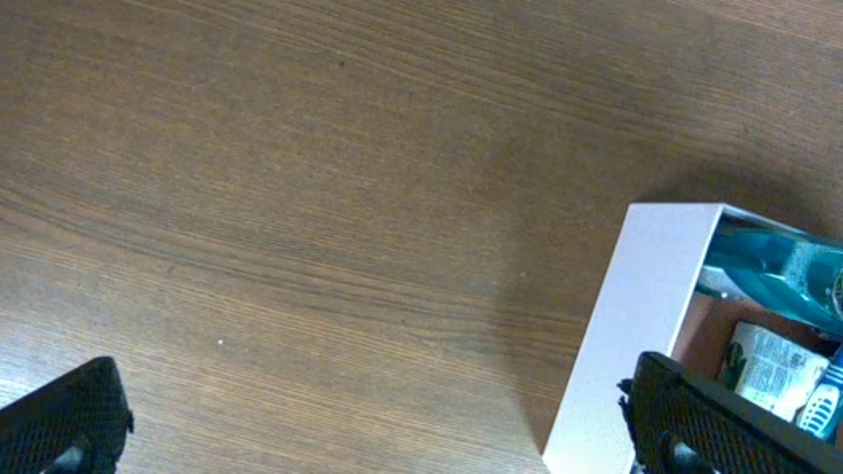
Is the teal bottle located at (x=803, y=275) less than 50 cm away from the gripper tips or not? Yes.
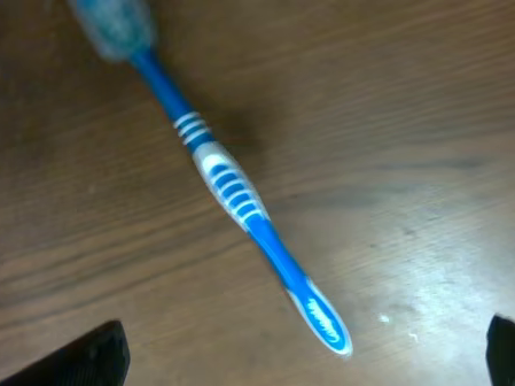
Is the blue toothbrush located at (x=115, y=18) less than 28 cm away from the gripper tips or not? Yes.
